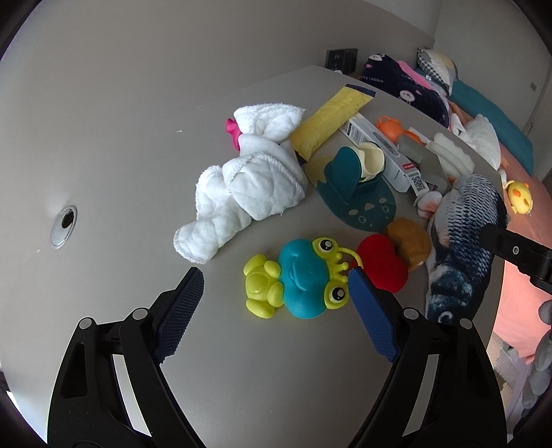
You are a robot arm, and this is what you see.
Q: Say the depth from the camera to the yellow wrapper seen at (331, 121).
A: 21.5 centimeters.
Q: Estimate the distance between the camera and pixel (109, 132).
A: 20.1 centimeters.
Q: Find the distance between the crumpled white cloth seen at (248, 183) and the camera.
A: 14.6 centimeters.
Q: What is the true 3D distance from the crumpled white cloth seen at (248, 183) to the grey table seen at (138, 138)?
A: 22.6 centimeters.
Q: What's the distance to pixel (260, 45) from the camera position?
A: 28.4 centimeters.
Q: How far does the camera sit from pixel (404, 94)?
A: 43.8 centimeters.
